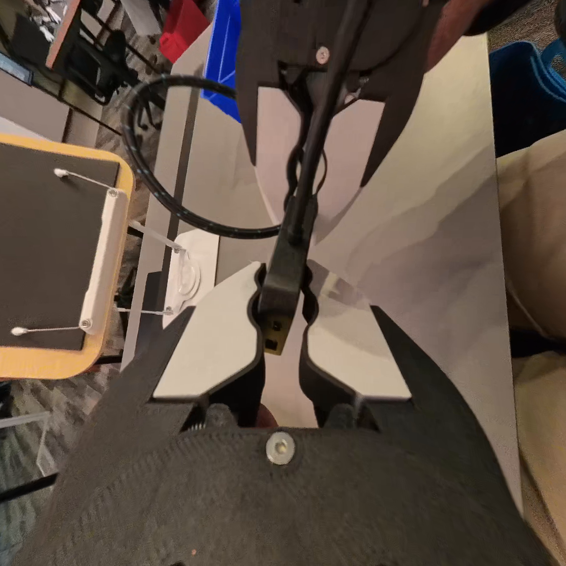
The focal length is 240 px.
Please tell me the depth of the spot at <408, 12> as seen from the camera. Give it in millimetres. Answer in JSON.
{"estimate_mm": 96}

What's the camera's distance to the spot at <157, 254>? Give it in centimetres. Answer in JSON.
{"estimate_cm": 61.4}

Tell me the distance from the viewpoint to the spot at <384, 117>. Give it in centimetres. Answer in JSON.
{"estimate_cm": 11.9}

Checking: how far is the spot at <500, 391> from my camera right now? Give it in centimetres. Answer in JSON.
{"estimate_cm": 20.4}

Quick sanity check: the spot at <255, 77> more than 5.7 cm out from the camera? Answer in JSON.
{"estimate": true}

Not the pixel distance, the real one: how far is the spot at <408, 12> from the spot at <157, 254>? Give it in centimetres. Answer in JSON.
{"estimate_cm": 64.1}

